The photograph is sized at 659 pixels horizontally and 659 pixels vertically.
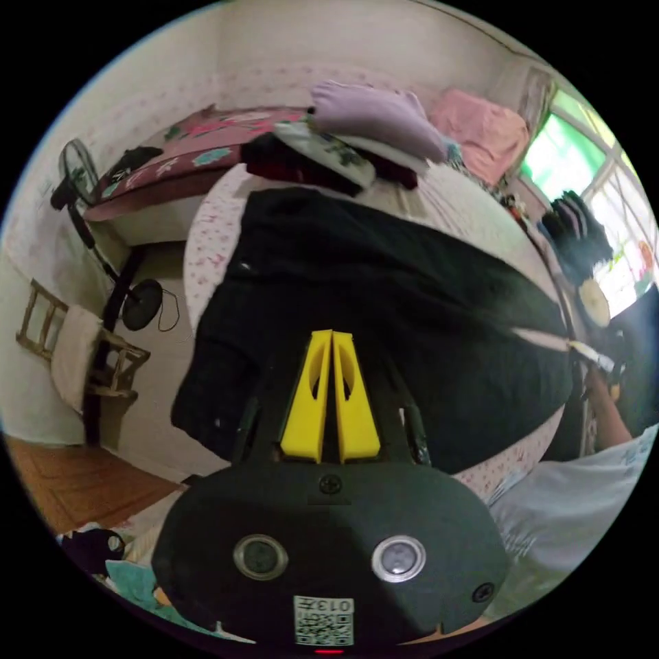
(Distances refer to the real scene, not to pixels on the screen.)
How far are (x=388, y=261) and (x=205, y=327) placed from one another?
0.952ft

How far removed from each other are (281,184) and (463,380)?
55.8cm

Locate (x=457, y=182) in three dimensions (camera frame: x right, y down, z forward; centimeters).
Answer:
(56.9, -69.5, 59.9)

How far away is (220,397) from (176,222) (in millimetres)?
1224

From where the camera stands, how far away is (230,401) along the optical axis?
20.2 centimetres

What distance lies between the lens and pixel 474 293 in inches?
13.37

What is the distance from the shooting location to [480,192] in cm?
63.8

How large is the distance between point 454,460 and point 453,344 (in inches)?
7.42

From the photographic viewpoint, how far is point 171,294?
1007 millimetres

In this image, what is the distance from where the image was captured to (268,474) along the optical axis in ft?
0.155

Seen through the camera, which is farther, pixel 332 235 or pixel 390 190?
pixel 390 190

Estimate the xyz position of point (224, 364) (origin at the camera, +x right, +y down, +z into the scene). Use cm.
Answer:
(-13.3, 3.6, 21.2)

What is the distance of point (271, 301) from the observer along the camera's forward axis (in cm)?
25.3

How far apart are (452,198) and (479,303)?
0.475 meters

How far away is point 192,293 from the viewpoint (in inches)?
9.99

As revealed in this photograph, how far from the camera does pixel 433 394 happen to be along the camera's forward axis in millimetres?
248

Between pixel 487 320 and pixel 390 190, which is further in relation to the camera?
pixel 390 190

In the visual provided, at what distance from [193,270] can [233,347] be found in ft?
0.576

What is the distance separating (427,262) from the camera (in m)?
0.340

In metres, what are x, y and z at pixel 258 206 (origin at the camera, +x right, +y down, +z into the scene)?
(-0.135, -0.233, 0.289)
